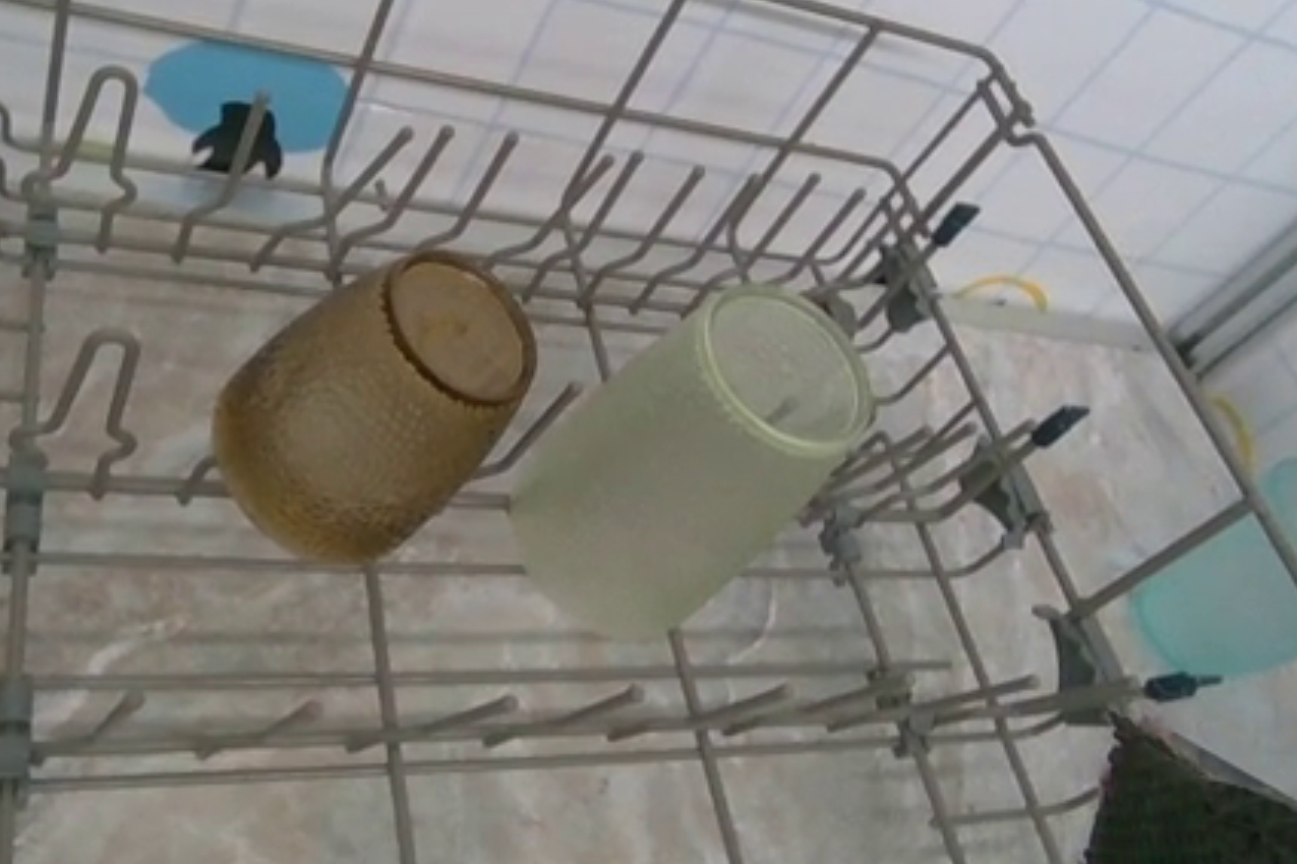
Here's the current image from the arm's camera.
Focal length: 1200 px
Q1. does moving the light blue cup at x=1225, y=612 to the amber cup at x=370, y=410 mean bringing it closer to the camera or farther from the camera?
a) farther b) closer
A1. b

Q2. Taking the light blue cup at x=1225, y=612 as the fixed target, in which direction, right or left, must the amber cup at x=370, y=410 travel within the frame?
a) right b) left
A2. a

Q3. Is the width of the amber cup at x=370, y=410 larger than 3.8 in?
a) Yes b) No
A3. b

